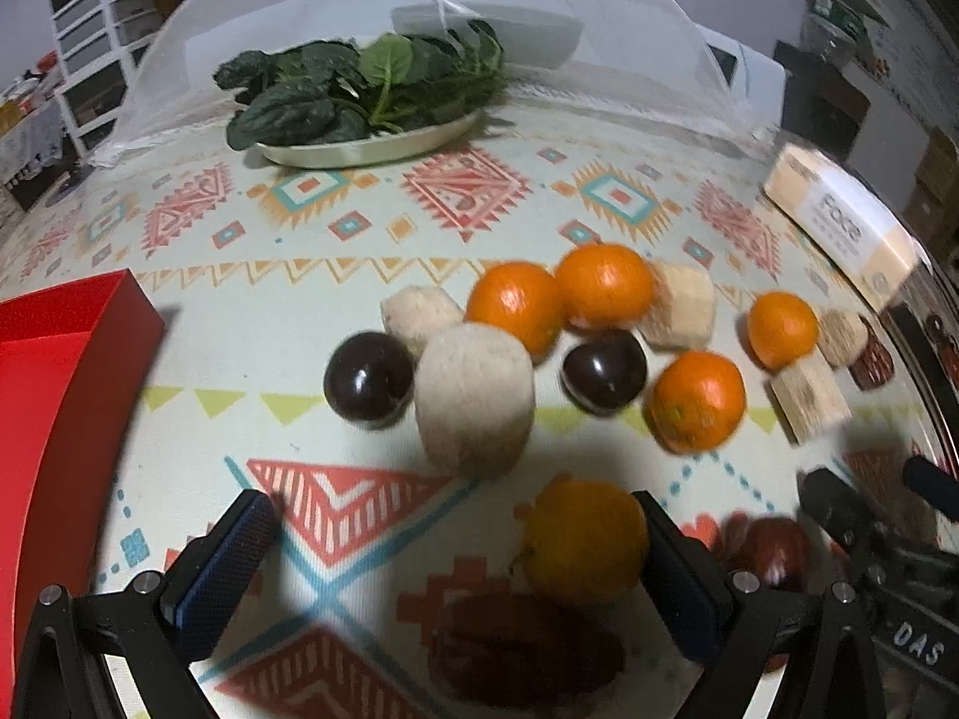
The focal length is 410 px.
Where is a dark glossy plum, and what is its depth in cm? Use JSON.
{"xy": [367, 385], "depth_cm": 11.4}
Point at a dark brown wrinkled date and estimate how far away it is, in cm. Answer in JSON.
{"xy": [507, 650], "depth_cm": 8.1}
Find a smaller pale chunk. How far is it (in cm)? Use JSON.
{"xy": [679, 320], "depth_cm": 12.6}
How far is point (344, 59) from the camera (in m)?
0.192
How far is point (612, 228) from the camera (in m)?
0.190
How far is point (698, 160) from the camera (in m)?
0.256
